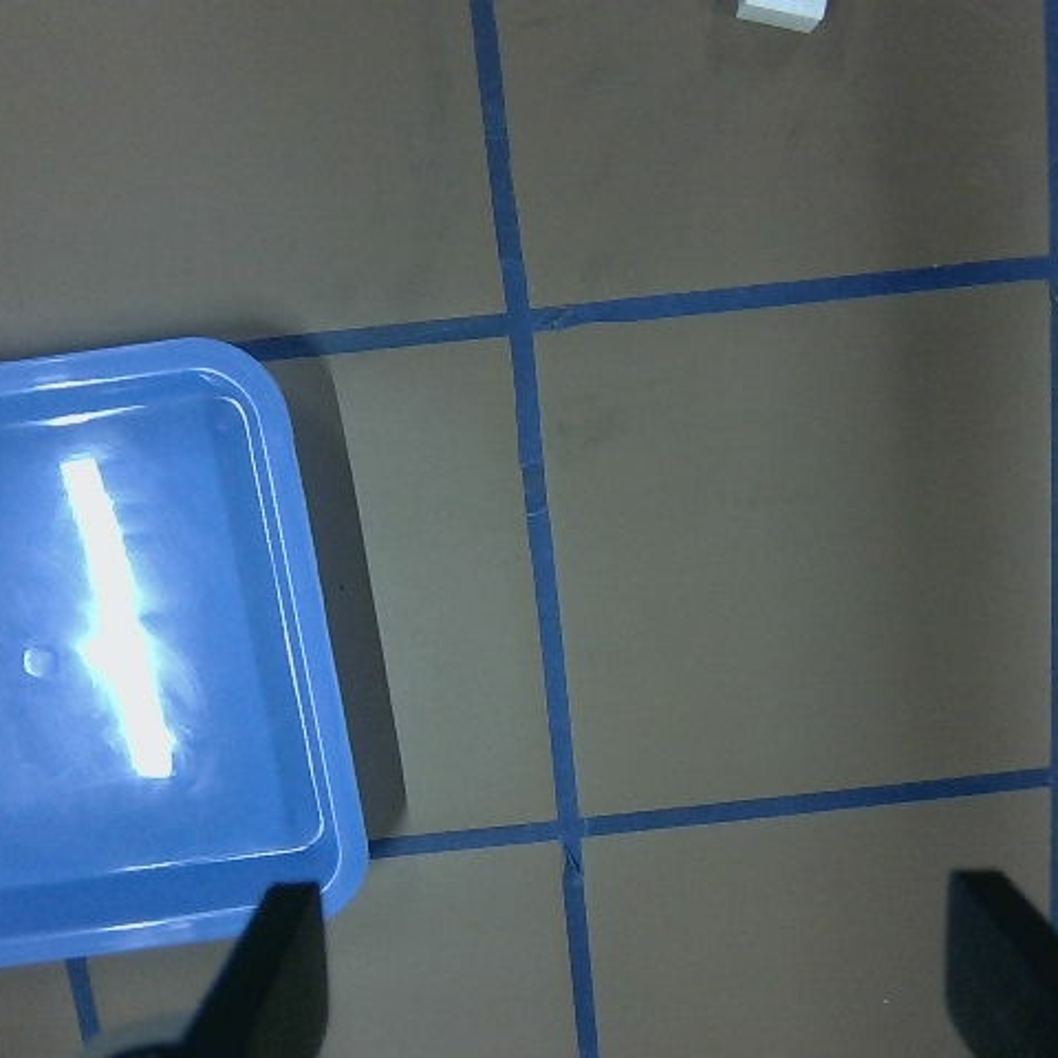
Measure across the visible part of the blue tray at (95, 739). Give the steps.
Physical size ≈ 26.4 cm
Edge pixels: (32, 361), (110, 951)
Apparent size = sqrt((110 - 32)^2 + (951 - 361)^2) = 595 px
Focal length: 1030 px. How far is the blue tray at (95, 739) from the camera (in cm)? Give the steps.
Distance from the camera = focal length * physical size / apparent size = 1030 * 26.4 / 595 = 45.7 cm
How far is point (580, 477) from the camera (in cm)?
45.8
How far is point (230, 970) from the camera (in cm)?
12.0
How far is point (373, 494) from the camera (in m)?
0.457
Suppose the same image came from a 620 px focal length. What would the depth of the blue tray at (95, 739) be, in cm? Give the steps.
Distance from the camera = focal length * physical size / apparent size = 620 * 26.4 / 595 = 27.5 cm
